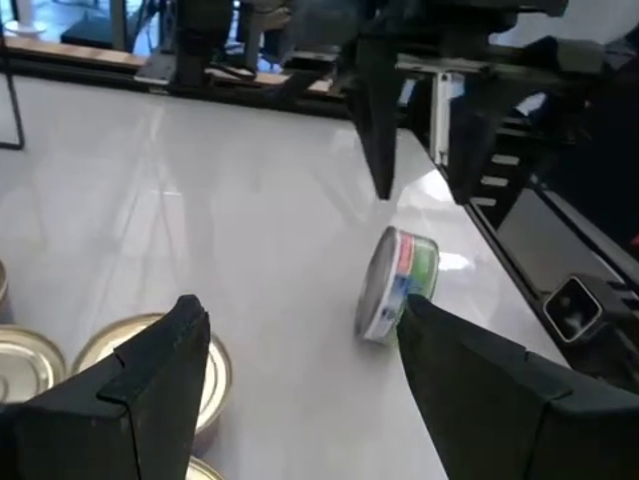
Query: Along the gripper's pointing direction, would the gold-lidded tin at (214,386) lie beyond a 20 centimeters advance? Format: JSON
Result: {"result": false}
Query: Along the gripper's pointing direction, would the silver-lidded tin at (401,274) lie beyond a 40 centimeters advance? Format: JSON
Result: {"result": false}
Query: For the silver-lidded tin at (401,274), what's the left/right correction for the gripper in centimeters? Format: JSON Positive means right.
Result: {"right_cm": 8.1}
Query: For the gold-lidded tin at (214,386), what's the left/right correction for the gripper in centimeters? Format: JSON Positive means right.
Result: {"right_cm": -3.6}
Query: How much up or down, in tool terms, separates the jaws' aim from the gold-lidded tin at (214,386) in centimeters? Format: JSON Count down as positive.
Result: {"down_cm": 9.7}
